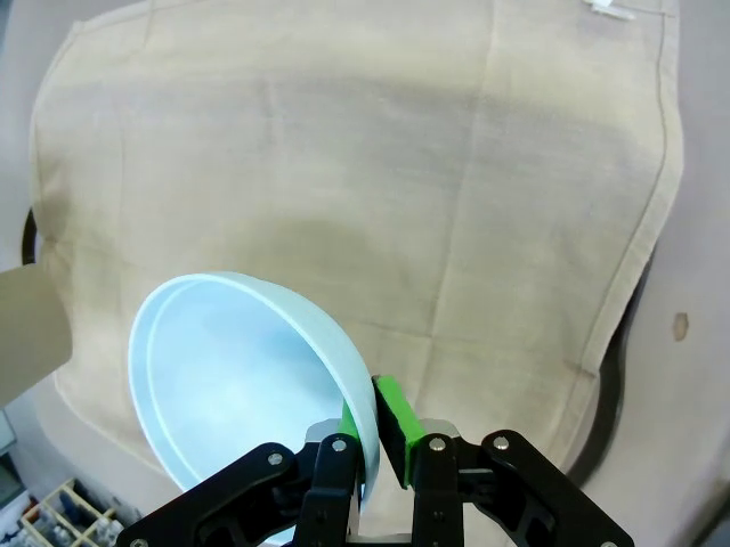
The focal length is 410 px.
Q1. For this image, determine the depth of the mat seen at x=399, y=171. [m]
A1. 0.18

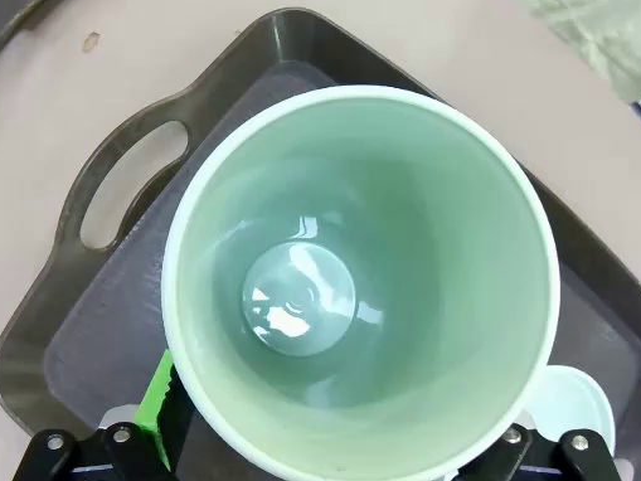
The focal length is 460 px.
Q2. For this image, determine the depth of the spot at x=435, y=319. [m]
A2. 0.14

